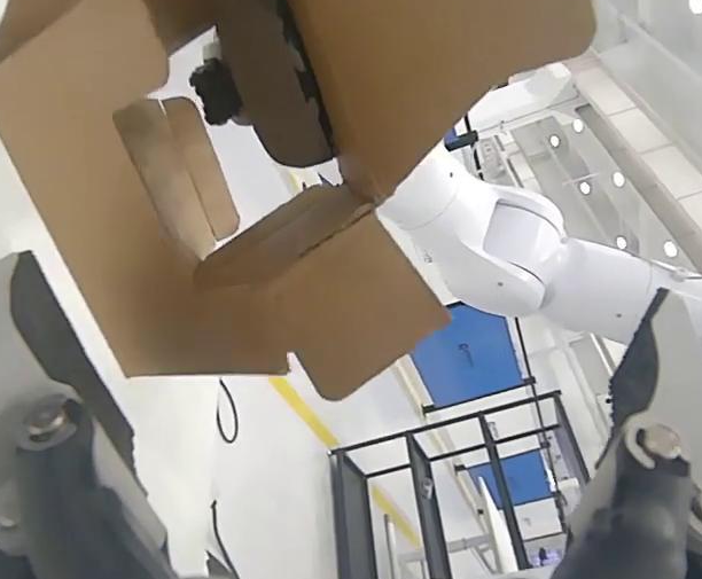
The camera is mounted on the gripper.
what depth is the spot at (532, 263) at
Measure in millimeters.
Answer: about 545 mm
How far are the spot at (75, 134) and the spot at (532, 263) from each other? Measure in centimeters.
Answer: about 48.9 cm
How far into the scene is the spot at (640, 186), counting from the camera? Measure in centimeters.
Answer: about 532.3 cm
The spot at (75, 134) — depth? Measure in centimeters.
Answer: about 12.1 cm
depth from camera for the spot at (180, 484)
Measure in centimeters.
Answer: about 46.6 cm
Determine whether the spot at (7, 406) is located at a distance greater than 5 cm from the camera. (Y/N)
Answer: Y
